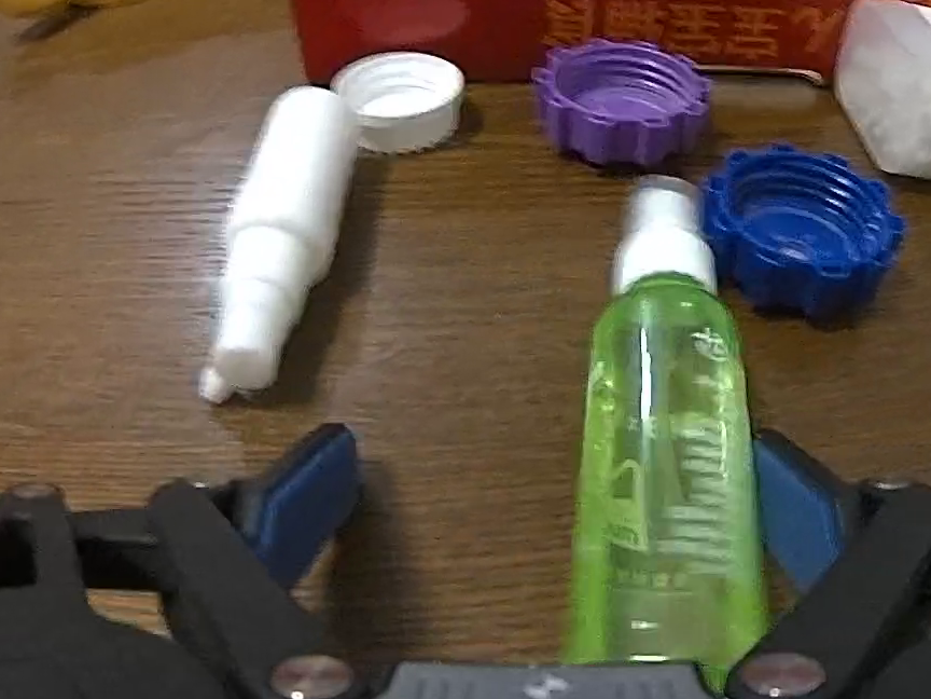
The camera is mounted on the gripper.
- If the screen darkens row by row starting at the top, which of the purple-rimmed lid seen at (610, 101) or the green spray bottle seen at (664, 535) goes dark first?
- The purple-rimmed lid.
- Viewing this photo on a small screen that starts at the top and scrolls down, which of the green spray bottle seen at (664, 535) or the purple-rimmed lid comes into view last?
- The green spray bottle.
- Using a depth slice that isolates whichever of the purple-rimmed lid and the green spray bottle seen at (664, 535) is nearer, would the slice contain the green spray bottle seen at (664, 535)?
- Yes.
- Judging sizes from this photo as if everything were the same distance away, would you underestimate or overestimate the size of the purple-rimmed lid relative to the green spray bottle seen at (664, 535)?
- Underestimate.
